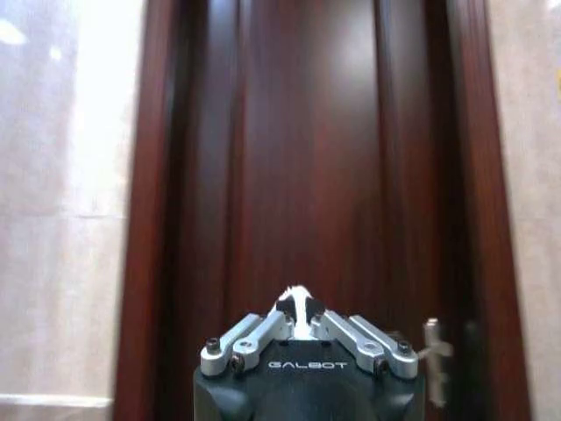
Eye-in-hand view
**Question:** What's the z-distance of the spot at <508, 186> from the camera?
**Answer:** 61.0 cm

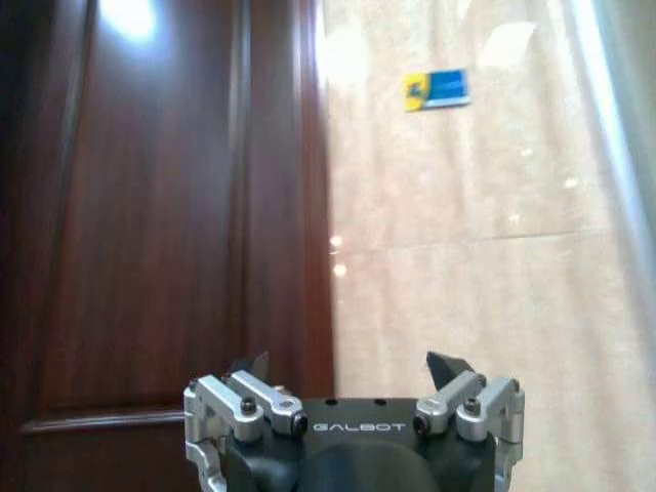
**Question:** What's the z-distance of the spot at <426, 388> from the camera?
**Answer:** 51.6 cm

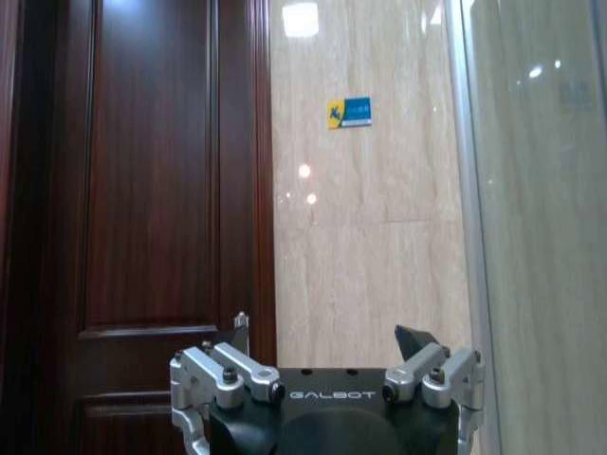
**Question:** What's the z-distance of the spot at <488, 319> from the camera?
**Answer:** 75.1 cm

